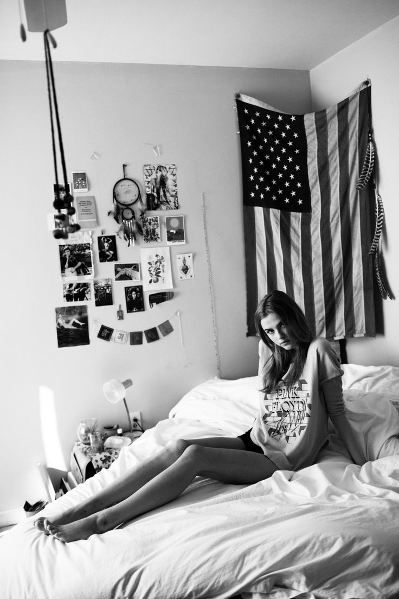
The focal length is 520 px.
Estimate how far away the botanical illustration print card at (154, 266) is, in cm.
309.4
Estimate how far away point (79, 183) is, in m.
2.951
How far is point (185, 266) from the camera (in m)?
3.158
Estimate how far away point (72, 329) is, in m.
2.938
